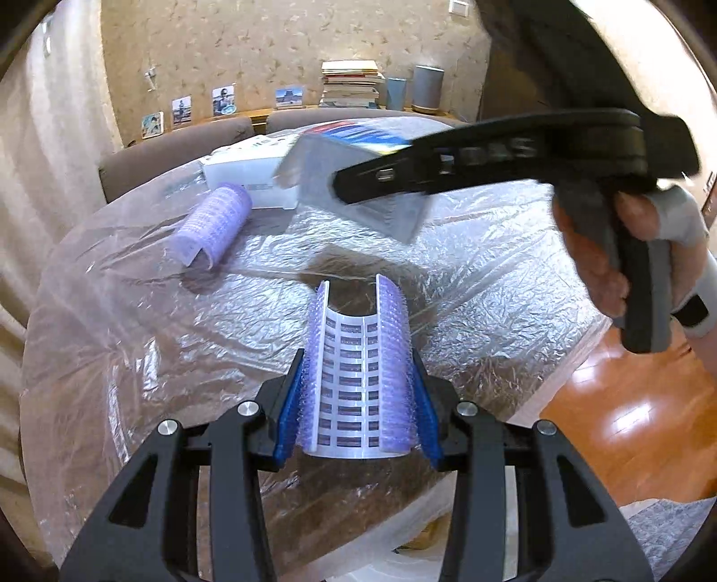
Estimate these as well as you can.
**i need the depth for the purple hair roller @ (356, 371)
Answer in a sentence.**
It's about 0.093 meters away.

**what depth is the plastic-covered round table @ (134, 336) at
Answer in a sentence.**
I'd say 0.139 meters.

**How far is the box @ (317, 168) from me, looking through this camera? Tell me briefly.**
0.134 meters, roughly.

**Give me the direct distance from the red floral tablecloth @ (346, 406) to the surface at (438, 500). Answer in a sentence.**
I'd need a view that shows the red floral tablecloth, and this one doesn't.

